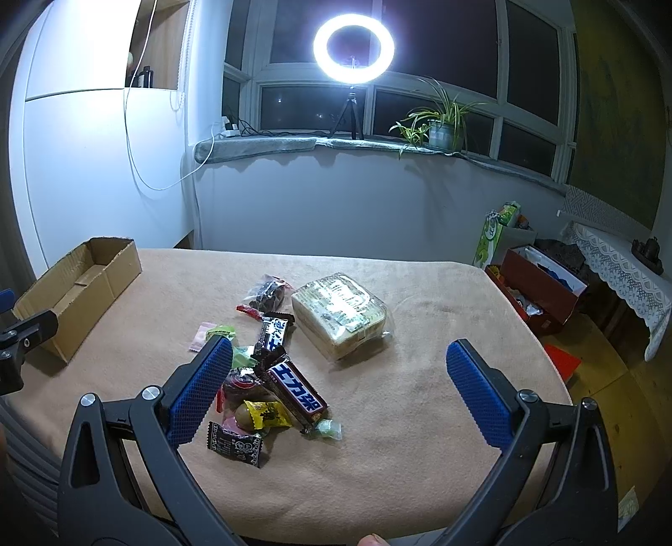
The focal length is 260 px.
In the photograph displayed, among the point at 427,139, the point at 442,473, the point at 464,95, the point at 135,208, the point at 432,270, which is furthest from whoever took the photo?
the point at 464,95

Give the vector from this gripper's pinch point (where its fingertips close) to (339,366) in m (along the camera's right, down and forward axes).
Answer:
(0.002, 0.074, 0.139)

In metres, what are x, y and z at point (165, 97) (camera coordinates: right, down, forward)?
(-0.522, -0.510, 0.531)

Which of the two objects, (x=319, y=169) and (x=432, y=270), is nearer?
(x=432, y=270)

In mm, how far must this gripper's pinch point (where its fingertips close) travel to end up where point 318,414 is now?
116

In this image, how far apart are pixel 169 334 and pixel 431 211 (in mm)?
854

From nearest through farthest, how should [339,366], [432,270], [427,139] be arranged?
[339,366] < [432,270] < [427,139]

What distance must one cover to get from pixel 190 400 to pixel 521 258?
913 millimetres

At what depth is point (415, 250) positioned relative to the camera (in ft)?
3.070

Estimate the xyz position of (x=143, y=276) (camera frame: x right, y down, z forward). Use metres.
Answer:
(-0.352, 0.021, 0.375)

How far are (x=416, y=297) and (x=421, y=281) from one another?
5.1 centimetres

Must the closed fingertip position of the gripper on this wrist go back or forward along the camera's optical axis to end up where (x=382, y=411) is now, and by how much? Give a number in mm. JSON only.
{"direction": "forward", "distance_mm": 90}

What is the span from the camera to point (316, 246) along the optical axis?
35.93 inches

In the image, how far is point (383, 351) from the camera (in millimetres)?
290

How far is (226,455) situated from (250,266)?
0.320 meters

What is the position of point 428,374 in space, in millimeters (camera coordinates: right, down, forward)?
(102, 123, 259)

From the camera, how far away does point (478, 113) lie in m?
1.319

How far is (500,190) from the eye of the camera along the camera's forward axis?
2.675 feet

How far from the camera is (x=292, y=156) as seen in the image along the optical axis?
0.770 metres

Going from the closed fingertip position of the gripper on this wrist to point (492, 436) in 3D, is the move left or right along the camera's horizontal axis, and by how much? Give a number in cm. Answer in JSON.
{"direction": "right", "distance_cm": 4.9}

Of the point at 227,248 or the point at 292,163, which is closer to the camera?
the point at 292,163

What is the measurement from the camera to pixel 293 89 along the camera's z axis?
4.200 feet

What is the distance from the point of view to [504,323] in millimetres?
333

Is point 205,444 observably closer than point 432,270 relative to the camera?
Yes

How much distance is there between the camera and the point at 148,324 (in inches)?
11.15

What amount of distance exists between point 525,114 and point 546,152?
36.6cm

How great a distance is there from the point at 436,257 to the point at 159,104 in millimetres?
1099
